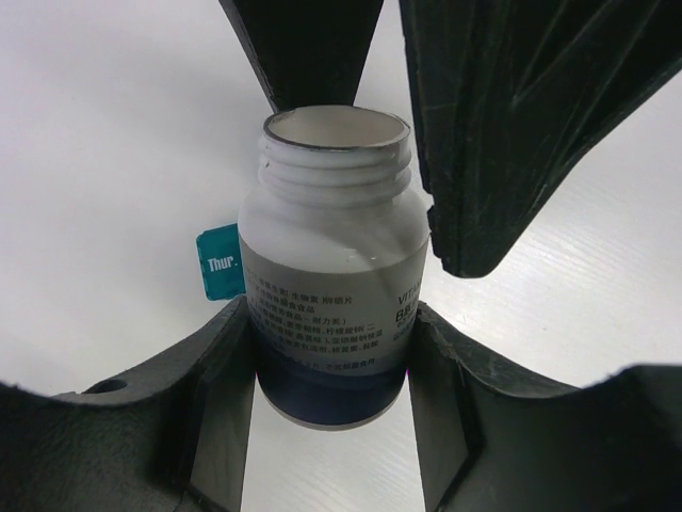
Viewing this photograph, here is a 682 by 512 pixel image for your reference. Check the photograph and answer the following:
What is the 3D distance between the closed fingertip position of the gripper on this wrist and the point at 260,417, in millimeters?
123

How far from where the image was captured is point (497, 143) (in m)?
0.059

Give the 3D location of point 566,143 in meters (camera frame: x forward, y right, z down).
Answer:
(0.068, 0.037, -0.019)

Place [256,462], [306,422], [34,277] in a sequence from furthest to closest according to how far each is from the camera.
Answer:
[34,277] > [256,462] > [306,422]

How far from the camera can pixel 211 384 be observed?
0.088m

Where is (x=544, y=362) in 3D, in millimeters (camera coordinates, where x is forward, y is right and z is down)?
(233, 113, 58)

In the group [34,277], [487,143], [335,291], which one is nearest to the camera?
[487,143]

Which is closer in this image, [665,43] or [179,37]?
[665,43]

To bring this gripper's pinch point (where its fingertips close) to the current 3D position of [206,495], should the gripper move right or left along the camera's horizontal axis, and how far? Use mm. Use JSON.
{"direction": "left", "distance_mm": 25}

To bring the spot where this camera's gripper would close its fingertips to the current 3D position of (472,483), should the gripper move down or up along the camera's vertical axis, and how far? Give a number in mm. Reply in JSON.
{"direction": "down", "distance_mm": 23}

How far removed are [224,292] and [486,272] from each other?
0.571 ft

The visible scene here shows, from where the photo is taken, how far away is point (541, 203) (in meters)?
0.076

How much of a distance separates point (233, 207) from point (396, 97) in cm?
12.1

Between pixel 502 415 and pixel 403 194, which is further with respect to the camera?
pixel 403 194

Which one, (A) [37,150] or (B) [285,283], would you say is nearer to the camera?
(B) [285,283]

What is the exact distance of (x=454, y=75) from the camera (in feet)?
0.165

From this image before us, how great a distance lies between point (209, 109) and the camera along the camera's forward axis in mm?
264

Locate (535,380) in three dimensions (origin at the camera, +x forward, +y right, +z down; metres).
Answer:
(0.078, 0.036, 0.023)

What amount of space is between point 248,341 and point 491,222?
8.1cm

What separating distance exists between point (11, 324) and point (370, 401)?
0.824 feet

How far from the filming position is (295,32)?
0.101 m

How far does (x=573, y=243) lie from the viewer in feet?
0.789

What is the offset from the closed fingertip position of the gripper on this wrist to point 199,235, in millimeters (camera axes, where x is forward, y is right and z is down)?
(84, -76, -31)

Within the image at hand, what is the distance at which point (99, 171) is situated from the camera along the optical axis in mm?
263

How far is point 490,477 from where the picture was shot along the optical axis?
0.068 metres

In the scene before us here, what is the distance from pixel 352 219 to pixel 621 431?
0.063 metres

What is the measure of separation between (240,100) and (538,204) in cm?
23.1
